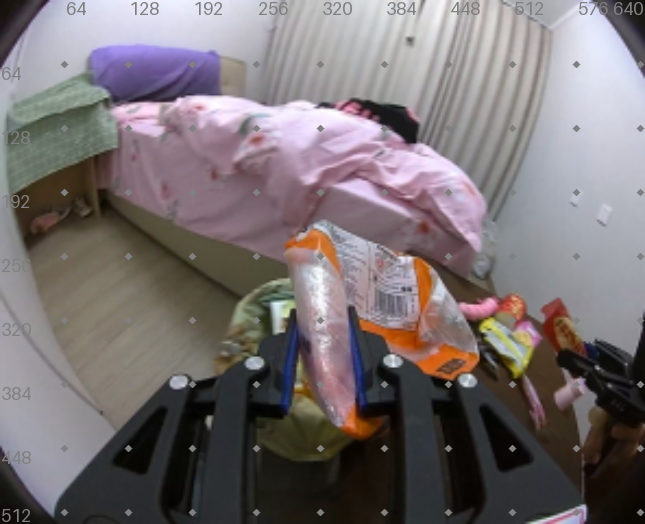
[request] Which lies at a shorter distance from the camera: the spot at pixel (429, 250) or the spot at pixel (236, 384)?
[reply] The spot at pixel (236, 384), it seems.
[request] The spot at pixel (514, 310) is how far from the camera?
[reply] It's 0.371 m away.
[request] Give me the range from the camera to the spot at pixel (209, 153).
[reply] Looks like 0.599 m.
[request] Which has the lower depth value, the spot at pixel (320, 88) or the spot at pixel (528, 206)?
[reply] That would be the spot at pixel (528, 206).
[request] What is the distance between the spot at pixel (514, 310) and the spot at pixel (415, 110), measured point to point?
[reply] ~2.071 m
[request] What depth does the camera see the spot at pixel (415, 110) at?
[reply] That's 1.809 m.
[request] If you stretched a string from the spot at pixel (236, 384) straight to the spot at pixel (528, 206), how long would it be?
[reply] Just about 2.078 m.
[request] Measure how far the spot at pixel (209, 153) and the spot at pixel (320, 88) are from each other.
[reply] Estimated: 2.004 m.
